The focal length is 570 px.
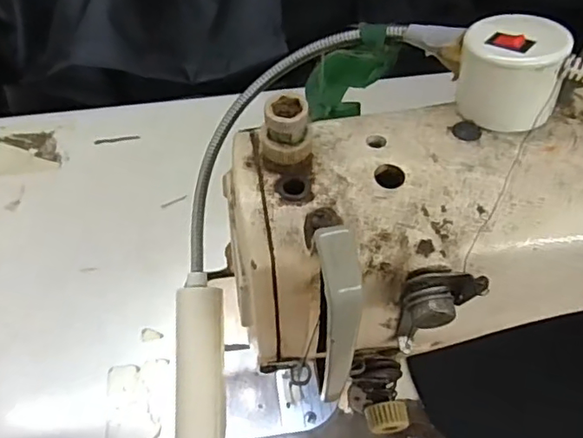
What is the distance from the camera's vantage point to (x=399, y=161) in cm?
21.5

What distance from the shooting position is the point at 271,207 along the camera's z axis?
20.3cm

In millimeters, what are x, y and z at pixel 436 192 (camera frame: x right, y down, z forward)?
(53, -9, 209)

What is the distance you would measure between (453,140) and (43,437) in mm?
321

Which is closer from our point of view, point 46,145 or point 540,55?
point 540,55

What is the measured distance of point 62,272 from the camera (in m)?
0.440

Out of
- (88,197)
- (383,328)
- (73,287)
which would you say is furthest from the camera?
(88,197)

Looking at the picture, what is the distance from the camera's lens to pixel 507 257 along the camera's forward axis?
8.08 inches

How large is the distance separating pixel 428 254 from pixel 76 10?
483 millimetres

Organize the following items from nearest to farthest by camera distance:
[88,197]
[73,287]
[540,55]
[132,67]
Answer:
[540,55]
[73,287]
[88,197]
[132,67]

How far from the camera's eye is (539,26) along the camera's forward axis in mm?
216

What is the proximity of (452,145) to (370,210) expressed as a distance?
0.046 metres

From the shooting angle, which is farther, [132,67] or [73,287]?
[132,67]

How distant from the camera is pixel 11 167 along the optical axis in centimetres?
50.0

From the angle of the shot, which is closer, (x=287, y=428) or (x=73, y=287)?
(x=287, y=428)

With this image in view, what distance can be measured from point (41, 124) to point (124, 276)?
18.9 cm

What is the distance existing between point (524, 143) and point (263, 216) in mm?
105

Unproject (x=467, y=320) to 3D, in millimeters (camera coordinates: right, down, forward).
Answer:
(73, 42, 237)

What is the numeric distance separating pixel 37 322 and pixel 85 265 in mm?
57

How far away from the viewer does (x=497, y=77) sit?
8.40 inches

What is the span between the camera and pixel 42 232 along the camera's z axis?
462 mm

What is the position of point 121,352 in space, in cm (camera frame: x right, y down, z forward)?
(-12.2, 9.6, 40.2)

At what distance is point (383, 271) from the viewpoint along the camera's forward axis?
0.202 metres
